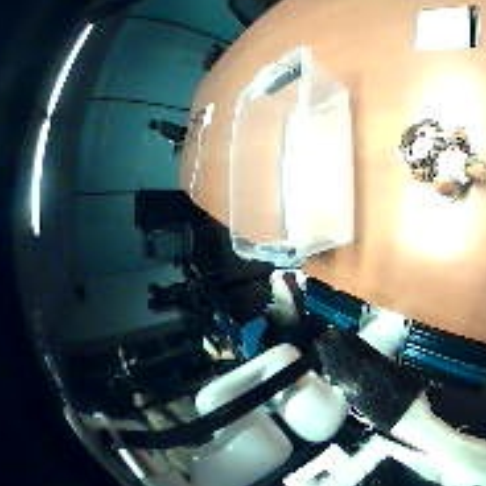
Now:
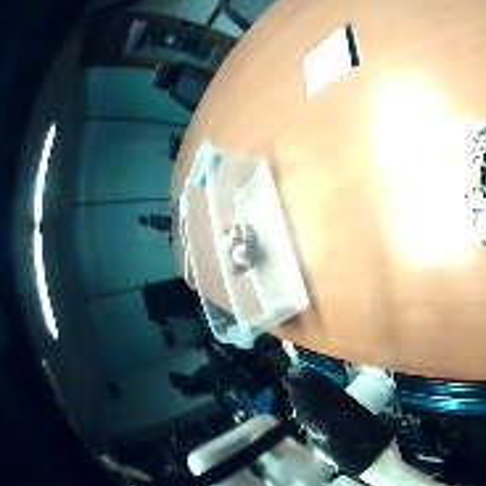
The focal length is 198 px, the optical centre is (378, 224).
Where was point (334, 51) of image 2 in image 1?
[453, 22]
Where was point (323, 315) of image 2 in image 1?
[364, 254]
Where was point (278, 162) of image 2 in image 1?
[362, 96]
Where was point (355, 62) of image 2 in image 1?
[472, 42]
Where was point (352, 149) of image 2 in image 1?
[452, 113]
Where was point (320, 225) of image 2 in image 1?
[394, 169]
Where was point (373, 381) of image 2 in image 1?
[390, 329]
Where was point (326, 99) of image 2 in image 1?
[434, 59]
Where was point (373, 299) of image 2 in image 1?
[426, 250]
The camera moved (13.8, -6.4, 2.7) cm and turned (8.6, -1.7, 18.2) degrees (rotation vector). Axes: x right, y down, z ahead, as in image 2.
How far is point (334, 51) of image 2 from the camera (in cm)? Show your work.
Same point in image 1: (453, 22)
Lens distortion: too large to triangulate
Depth by eye ≈ 36.2 cm
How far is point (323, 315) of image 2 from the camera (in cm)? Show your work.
Same point in image 1: (364, 254)
Lens distortion: too large to triangulate
Depth by eye ≈ 42.1 cm
